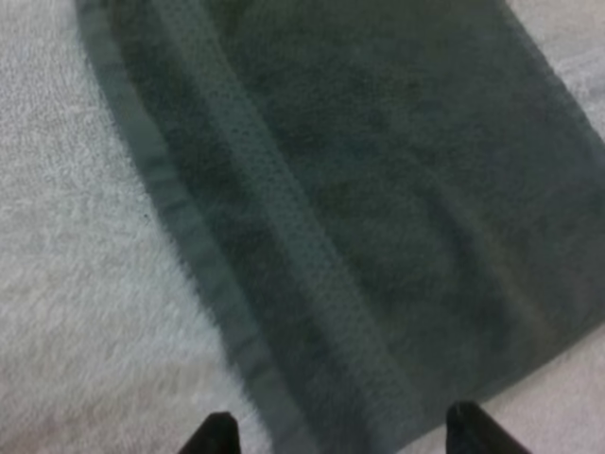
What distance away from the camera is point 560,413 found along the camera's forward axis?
0.984 ft

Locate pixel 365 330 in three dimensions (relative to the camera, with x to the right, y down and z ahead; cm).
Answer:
(2.4, 4.5, 27.5)

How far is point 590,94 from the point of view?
35.1 centimetres

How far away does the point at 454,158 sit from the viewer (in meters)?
0.313

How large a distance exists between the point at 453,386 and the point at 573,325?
82 mm

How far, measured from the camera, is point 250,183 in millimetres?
275

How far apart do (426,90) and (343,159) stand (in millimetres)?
67

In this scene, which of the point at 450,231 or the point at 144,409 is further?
the point at 450,231

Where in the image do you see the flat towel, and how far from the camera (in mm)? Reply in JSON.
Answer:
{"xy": [378, 189], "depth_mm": 295}

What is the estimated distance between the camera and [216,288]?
0.853ft

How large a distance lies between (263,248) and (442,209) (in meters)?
0.099

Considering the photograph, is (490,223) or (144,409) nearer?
(144,409)

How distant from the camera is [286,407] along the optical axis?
0.845ft

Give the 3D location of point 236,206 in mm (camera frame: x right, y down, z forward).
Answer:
(-37, -14, 270)

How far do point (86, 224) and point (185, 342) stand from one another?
0.068 meters

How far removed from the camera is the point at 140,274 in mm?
254

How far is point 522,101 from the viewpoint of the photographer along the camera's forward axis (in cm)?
33.5
